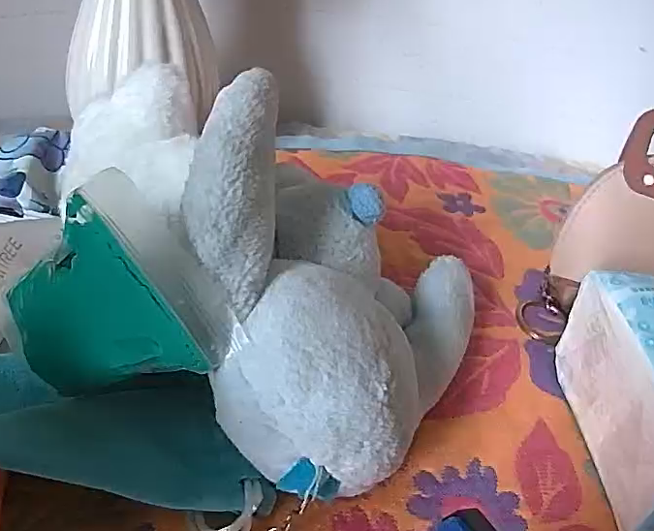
Distance of pixel (231, 413) from the lens, in millimeters? Leave out the unit.
150

How far off is the teal cloth at (27, 421) from whoever took this picture, in millimeters? Leave out the unit.
147

What's the distance to the green packet at (103, 316) from the camera position, in millimeters? Leave out the unit.
137

